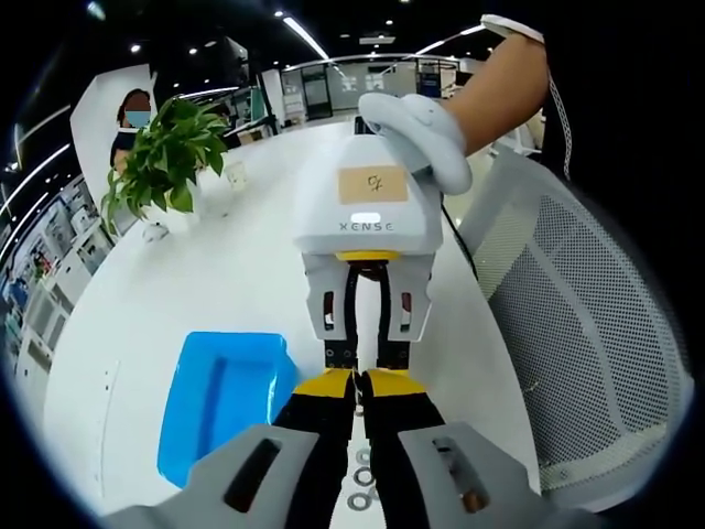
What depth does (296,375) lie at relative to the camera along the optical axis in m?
0.213

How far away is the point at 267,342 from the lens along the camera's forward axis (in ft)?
0.624

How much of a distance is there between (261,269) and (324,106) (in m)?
6.517

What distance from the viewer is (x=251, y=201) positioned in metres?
0.543

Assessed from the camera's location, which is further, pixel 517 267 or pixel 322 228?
pixel 517 267

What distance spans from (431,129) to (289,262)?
0.303 metres

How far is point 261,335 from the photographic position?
191 millimetres

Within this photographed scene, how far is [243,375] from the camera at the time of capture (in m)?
0.211

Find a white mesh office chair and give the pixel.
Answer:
(584, 332)

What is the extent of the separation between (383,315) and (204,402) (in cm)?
21.7

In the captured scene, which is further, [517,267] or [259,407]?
[517,267]

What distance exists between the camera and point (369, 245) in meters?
0.085

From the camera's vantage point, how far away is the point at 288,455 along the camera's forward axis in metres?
0.043

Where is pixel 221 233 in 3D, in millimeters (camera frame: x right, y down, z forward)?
(-299, -72, 446)

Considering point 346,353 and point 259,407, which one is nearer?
point 346,353

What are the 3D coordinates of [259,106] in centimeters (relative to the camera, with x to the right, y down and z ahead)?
(-69.1, -111.8, 124.2)

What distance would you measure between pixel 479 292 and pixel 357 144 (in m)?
0.247

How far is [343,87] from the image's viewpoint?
187.62 inches
